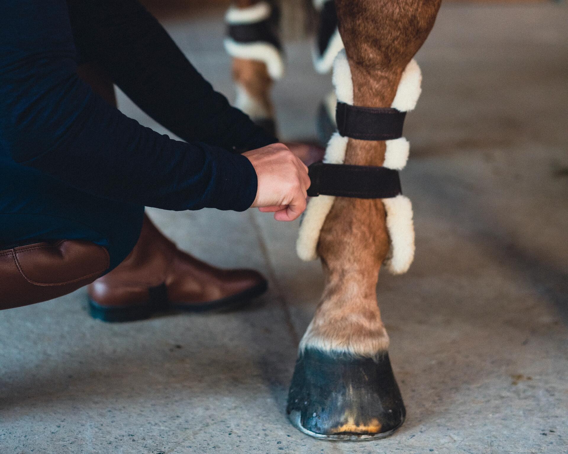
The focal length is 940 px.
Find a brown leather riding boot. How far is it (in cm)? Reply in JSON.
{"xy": [167, 283], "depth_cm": 136.8}
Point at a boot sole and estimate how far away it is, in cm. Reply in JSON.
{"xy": [170, 306], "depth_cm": 139.6}
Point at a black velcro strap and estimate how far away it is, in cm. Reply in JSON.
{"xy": [353, 180], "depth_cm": 115.4}
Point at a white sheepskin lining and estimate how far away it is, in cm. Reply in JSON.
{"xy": [391, 162], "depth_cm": 116.0}
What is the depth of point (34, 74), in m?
0.918
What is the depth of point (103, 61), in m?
1.237
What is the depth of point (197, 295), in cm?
137.3
